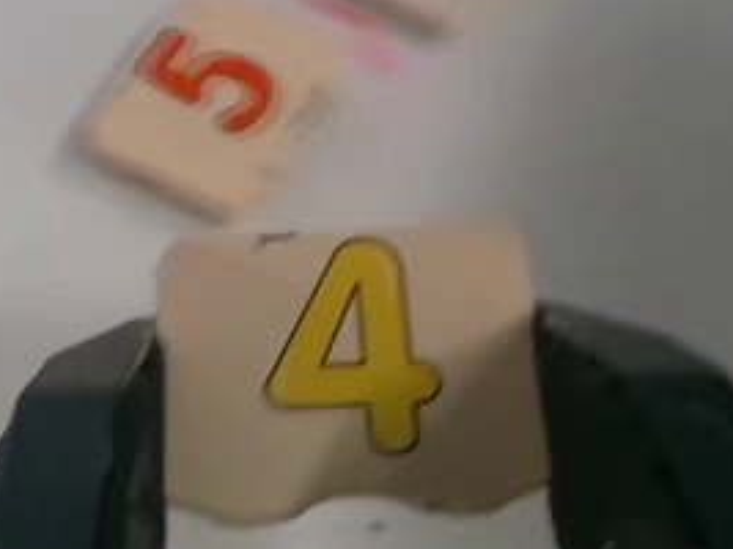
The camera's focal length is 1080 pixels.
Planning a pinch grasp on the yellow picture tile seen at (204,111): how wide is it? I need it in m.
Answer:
0.028 meters.
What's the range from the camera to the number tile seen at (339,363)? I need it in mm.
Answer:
95 millimeters.
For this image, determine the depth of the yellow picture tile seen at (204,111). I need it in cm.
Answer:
16.2 centimeters.
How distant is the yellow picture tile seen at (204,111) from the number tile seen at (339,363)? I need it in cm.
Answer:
7.4 centimeters.
